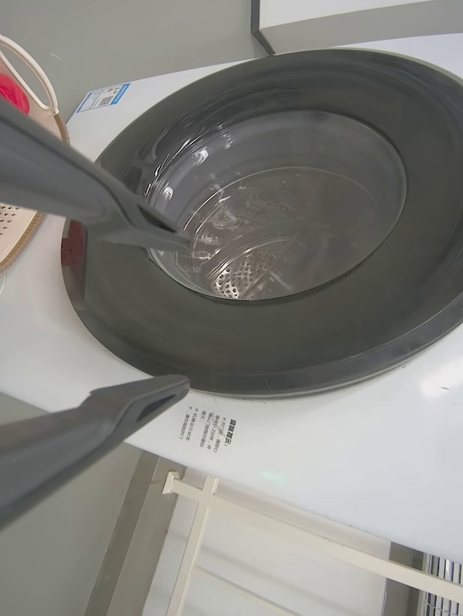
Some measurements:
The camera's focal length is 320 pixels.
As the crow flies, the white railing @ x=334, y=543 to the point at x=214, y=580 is 39.8 cm.
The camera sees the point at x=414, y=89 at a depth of 35.4 cm.
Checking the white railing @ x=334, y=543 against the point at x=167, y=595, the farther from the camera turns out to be the point at x=167, y=595.
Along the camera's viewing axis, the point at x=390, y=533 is 22.1 cm out.
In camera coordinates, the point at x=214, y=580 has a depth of 100.5 cm.
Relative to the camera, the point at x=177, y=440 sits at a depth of 28.0 cm.
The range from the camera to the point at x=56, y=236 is 44.3 cm.
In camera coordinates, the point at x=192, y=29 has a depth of 101.5 cm.
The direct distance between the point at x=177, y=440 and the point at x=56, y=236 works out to 34.6 cm.
